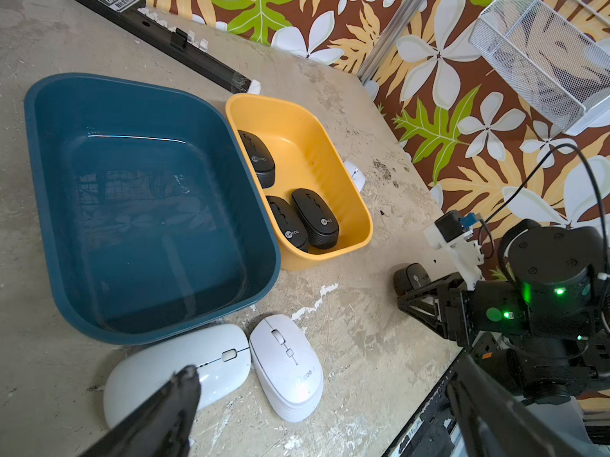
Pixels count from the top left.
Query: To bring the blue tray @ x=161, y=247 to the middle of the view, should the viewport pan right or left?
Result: Left.
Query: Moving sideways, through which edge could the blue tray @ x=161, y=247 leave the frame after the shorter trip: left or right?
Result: Left.
